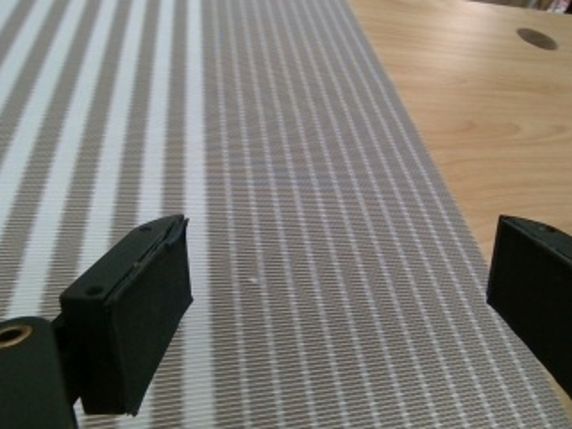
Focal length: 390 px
What distance separates the surface at (394, 161) from the camera? A rough figure will do. -> 25cm
distance camera the surface at (231, 390)
A rough figure will do. -> 15cm
what is distance between the surface at (394, 161) and the surface at (129, 403)
A rough figure will do. -> 22cm
Could you estimate how far the surface at (442, 185) is from the camera? A rough figure will do. -> 25cm
Distance of the surface at (74, 245) from the lens? A rough figure will do. -> 18cm
I need to know which of the surface at (129, 403) and the surface at (437, 118) is farther from the camera. -> The surface at (437, 118)
